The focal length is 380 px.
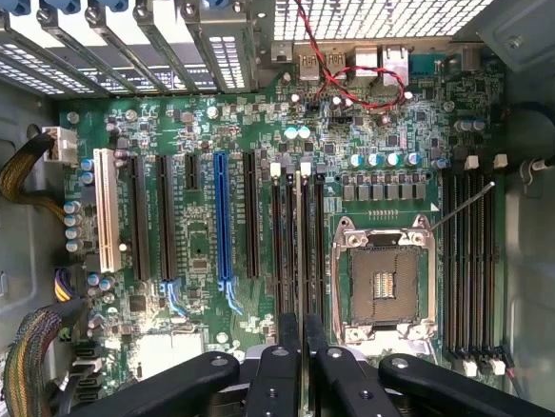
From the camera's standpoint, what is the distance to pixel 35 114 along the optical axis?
0.25 metres

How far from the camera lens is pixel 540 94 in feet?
0.79

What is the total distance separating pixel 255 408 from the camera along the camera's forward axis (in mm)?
77

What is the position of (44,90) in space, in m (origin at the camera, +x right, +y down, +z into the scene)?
(-0.156, -0.079, 0.247)

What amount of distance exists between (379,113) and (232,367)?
8.87 inches

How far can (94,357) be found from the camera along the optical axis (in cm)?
27.0

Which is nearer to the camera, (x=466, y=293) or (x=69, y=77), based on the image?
(x=69, y=77)

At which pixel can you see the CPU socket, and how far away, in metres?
(385, 279), 0.277 metres

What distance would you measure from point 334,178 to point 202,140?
0.328 feet

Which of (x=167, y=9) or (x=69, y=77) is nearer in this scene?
(x=167, y=9)

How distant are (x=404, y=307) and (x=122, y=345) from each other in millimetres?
213

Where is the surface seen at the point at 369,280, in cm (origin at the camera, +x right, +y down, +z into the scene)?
(6.8, 5.3, 27.7)

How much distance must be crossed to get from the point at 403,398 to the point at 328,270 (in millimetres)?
180

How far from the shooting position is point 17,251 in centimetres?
22.9

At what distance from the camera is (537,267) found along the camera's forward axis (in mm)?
251

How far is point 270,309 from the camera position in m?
0.28

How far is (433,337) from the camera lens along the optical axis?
0.28 m

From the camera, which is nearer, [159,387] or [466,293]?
[159,387]
